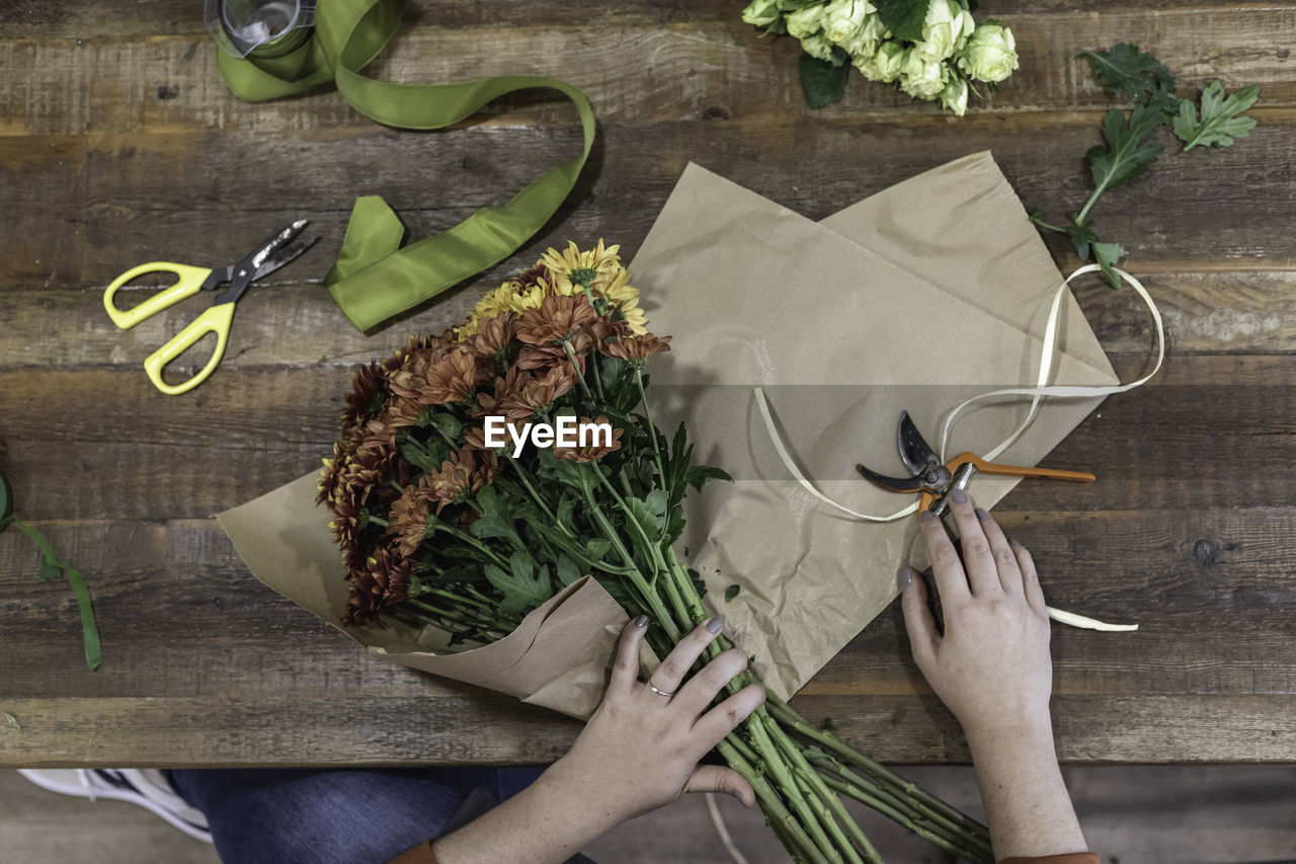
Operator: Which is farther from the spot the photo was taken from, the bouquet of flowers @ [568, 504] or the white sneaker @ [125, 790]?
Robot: white sneaker
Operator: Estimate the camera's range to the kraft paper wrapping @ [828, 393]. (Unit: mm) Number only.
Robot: 865
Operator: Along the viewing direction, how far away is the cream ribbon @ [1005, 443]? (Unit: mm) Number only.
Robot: 856
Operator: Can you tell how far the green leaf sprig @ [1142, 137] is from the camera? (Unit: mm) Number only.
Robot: 873
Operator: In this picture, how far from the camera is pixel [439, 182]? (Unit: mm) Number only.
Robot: 931
